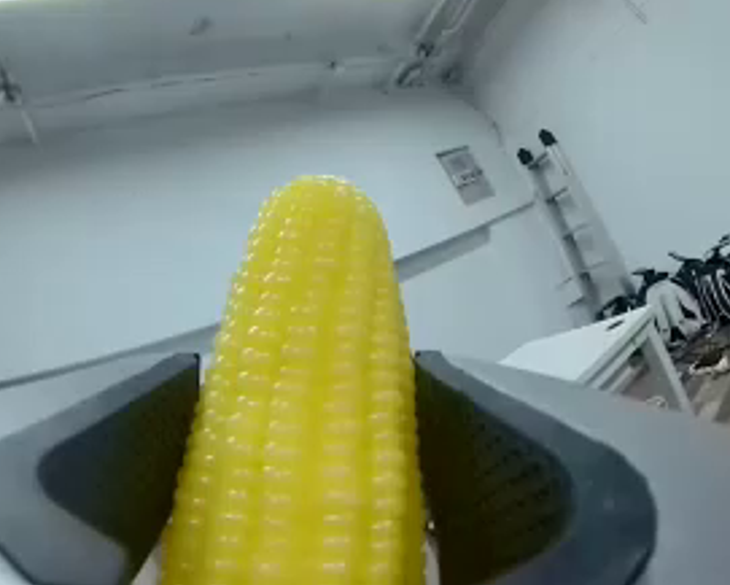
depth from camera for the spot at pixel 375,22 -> about 2.98 m
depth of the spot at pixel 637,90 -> about 2.69 m
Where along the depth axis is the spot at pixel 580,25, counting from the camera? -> about 2.76 m
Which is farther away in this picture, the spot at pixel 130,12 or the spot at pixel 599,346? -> the spot at pixel 130,12
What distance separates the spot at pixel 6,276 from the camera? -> about 1.99 m
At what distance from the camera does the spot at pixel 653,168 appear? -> about 2.88 m
